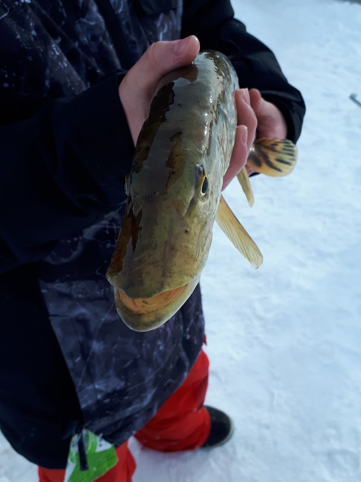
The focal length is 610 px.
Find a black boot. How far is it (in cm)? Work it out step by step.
Location: (218, 428)
Opposite edges: (216, 446), (220, 410)
Size in the image = sqrt((220 - 216)**2 + (446 - 410)**2) = 36 px
Actual size ~ 10.0 cm
Distance from the camera = focal length * actual size / size in the image = 610 * 10.0 / 36 = 169.4 cm
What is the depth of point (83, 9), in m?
0.979
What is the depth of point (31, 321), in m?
1.075
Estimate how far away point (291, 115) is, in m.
1.289
